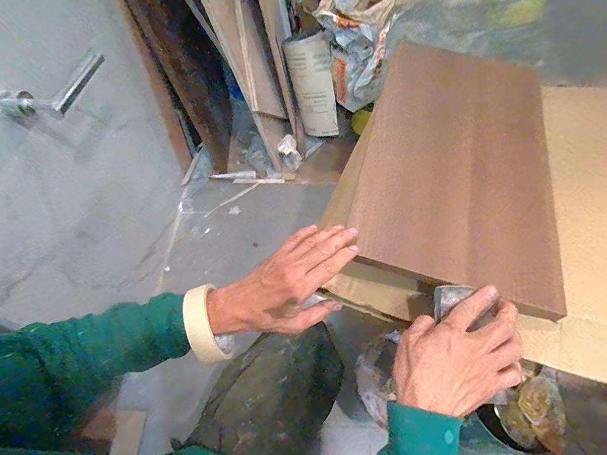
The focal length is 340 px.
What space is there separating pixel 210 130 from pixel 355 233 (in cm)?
95.6

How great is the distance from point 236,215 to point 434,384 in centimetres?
88.7

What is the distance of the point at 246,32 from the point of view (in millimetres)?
992

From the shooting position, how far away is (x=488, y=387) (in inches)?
13.08

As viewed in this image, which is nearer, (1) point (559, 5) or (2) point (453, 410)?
(2) point (453, 410)

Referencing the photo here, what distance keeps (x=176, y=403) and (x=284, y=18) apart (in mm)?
1416

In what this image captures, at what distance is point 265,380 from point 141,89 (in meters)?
0.760

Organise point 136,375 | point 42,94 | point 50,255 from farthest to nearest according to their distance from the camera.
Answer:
point 136,375
point 50,255
point 42,94

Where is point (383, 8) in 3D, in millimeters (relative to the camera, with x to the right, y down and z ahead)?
(219, -601, 920)

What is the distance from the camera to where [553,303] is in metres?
0.390

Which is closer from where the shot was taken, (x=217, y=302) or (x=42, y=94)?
(x=217, y=302)

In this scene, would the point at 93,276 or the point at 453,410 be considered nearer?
the point at 453,410

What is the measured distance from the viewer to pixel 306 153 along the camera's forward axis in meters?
1.266

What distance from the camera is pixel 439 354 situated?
33.8 cm

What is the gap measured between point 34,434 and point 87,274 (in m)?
0.356

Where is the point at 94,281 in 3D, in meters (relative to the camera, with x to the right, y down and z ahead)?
(-0.408, 0.106, 0.654)

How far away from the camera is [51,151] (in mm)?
563

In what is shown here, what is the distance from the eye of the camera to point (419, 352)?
1.132 feet

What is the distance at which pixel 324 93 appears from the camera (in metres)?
1.195

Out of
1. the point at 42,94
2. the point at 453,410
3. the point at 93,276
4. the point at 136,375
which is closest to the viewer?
the point at 453,410

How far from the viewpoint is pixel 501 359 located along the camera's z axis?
34.1 centimetres

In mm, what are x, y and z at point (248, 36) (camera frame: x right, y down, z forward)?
(-166, -574, 1006)

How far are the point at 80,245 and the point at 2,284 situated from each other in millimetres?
181
